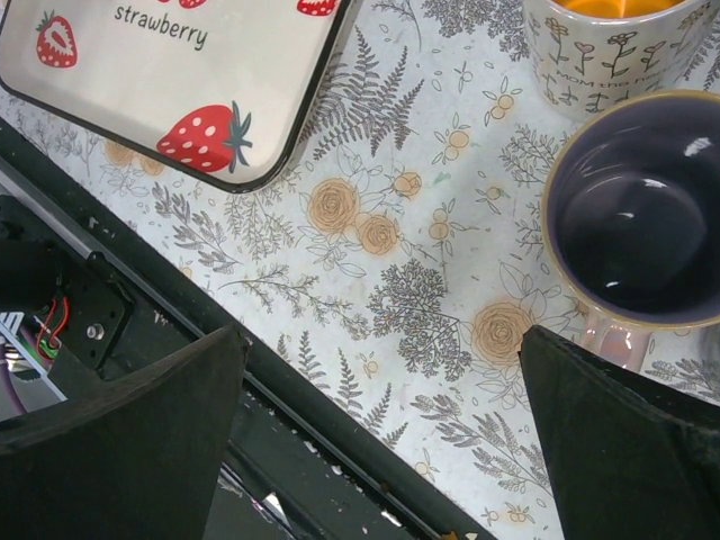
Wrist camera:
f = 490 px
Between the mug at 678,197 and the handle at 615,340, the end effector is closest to the handle.
